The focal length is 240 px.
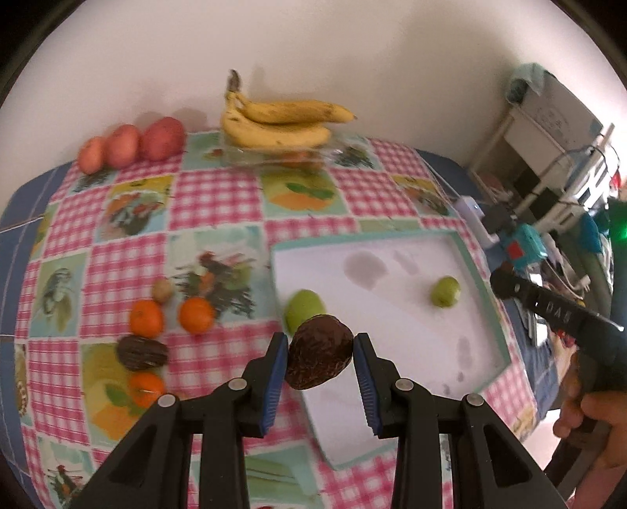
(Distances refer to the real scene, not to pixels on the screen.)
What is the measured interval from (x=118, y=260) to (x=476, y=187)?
2.591 feet

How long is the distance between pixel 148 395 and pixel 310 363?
0.520ft

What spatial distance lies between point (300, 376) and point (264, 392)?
0.153 ft

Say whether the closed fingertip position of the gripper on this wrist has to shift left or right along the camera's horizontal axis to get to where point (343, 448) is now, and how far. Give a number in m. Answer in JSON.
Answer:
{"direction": "right", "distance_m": 0.025}

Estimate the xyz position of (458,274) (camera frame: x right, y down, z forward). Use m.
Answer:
(0.223, -0.002, 0.335)

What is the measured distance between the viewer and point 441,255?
34.3 centimetres

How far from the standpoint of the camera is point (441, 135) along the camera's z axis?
1.621 ft

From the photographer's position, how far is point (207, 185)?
301 millimetres

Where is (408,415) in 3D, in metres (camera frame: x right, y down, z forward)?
(0.027, 0.041, 0.058)

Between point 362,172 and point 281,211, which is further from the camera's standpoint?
point 362,172

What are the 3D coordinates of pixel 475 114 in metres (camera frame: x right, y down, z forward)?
(0.426, -0.436, 0.432)

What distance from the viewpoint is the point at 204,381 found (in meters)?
0.20

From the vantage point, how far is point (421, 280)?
0.31 m

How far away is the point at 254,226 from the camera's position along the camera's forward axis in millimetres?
284

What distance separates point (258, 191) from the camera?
0.31 metres

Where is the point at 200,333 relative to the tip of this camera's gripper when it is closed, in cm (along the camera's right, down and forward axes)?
(-11.0, 1.9, 7.3)

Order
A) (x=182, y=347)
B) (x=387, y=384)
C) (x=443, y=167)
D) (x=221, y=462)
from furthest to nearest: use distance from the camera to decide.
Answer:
1. (x=443, y=167)
2. (x=182, y=347)
3. (x=387, y=384)
4. (x=221, y=462)

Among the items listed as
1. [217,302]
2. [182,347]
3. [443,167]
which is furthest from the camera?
[443,167]

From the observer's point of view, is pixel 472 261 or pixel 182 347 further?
pixel 472 261

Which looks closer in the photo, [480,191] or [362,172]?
[362,172]

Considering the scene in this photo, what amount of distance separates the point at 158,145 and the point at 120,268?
0.678 ft

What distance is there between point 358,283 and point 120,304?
281 mm

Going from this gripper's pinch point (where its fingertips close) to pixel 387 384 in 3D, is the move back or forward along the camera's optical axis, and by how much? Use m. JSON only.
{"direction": "back", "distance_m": 0.057}

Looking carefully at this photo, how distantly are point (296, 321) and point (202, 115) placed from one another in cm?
42.0

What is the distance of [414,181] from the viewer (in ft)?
1.43

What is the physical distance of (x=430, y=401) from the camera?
6.2 cm

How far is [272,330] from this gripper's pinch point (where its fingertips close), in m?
0.12
